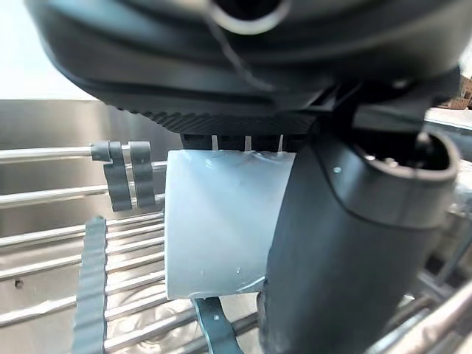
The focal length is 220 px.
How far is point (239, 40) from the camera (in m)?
0.041
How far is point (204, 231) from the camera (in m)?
0.085
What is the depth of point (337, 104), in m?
0.055
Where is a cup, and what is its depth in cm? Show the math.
Position in the image: (214, 221)
Endpoints: (225, 295), (230, 151)
Apparent size = sqrt((230 - 225)^2 + (295 - 151)^2) = 144 px
True size ≈ 5.8 cm
Depth = focal length * true size / apparent size = 220 * 5.8 / 144 = 8.9 cm
